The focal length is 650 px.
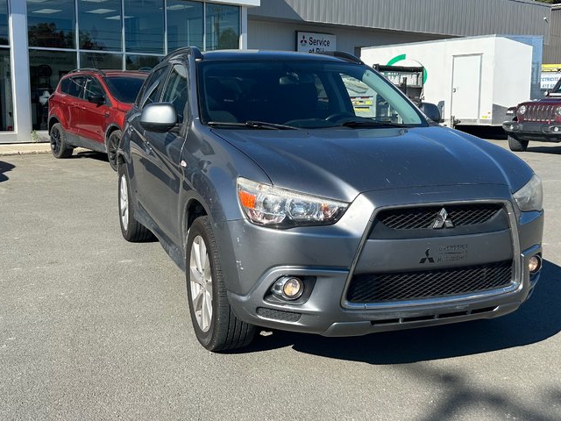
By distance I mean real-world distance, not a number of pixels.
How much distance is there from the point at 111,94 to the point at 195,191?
7.82m

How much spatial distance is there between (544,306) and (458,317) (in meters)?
1.62

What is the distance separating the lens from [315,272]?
125 inches

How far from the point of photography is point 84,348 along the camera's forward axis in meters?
3.91

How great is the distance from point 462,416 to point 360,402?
19.3 inches

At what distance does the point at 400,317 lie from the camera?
3245 mm

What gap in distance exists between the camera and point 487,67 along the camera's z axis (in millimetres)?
18423

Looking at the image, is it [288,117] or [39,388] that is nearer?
[39,388]

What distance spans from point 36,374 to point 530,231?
9.19 ft

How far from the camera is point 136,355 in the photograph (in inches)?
150

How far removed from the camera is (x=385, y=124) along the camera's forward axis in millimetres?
4542

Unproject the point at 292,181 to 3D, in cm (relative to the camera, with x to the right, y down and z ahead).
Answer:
(6, -14, 326)

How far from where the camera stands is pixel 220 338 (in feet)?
12.0

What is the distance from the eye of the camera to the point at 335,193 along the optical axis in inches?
127

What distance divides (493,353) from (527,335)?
1.33 ft

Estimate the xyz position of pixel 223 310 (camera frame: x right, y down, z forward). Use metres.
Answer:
(-0.31, 0.54, 3.55)

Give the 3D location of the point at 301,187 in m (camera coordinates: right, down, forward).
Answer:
(0.11, -0.12, 3.23)

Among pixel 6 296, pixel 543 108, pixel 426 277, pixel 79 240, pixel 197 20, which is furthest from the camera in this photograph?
pixel 197 20

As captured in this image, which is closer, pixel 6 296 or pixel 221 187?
pixel 221 187

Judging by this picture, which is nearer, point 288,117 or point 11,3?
point 288,117

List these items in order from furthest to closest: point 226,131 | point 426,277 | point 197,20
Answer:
point 197,20, point 226,131, point 426,277

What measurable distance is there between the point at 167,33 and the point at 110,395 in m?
17.0

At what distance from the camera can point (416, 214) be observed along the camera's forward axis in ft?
10.7
